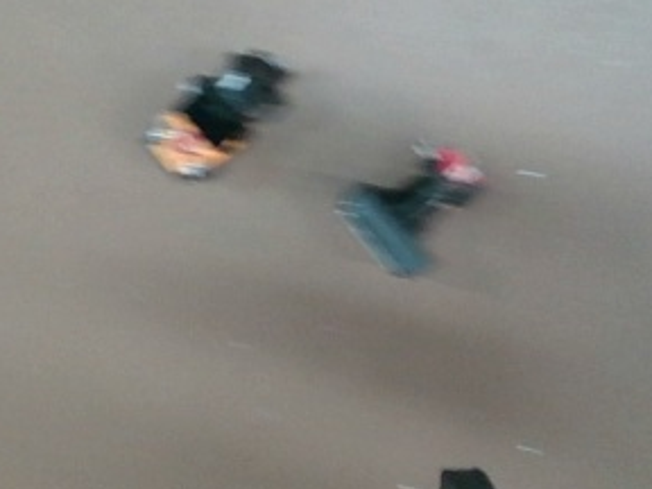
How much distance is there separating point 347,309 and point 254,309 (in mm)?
52

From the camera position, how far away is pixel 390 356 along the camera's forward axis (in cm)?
48.0

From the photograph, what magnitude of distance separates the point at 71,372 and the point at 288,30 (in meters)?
0.239

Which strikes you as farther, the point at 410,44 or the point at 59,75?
the point at 59,75

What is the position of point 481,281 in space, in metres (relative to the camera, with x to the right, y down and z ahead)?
(0.079, 0.019, 0.463)

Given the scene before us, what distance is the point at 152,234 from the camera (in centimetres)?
48.8

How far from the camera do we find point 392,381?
1.584 ft

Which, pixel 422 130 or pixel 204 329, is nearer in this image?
pixel 422 130

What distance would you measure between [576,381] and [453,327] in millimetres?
66

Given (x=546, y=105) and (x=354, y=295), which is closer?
(x=546, y=105)

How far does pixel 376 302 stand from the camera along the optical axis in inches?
18.69

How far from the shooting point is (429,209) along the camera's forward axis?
0.447 m

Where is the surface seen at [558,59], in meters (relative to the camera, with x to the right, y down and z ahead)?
(0.112, -0.090, 0.433)

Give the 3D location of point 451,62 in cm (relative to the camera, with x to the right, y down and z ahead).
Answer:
(6.2, -9.2, 44.2)

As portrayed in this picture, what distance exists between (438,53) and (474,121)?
0.127ft

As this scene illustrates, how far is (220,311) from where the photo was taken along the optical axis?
0.491 metres

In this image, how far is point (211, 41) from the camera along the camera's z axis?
0.459m

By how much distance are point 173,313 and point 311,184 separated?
110 mm

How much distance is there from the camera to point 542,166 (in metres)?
0.445

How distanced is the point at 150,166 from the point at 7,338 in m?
0.144

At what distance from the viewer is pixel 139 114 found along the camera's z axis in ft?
1.557
